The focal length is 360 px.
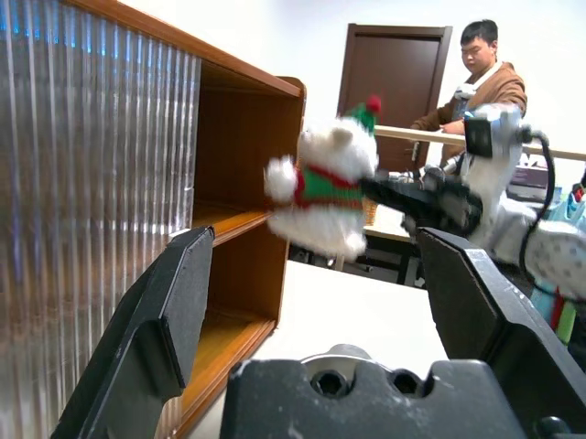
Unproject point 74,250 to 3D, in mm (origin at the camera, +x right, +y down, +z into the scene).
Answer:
(-119, 15, 195)

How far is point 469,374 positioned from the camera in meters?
0.06

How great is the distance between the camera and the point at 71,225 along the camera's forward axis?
0.19 meters

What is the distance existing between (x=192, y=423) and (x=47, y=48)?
0.31 m

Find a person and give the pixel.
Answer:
(481,64)

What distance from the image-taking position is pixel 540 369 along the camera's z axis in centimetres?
6.5

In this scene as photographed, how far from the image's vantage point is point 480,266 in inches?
3.24

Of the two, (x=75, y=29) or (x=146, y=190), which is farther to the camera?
(x=146, y=190)

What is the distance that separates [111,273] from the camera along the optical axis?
218 mm

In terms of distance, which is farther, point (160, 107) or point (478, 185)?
point (478, 185)

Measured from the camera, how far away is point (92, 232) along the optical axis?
8.03 inches

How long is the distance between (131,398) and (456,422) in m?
0.06

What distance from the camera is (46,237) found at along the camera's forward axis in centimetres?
18.0

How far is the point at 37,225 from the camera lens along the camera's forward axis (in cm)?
17.4

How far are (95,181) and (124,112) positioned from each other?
0.144ft

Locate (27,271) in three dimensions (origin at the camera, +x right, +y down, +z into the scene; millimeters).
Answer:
(-130, 24, 175)

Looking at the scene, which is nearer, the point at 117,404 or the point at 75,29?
the point at 117,404

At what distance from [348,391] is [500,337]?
33 mm
